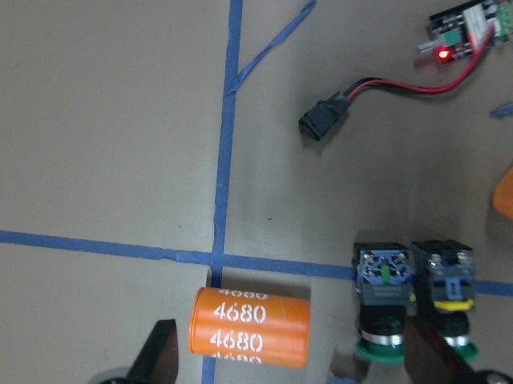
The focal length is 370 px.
- the plain orange cylinder at pixel (x=259, y=328) distance from fingertips: 9 centimetres.
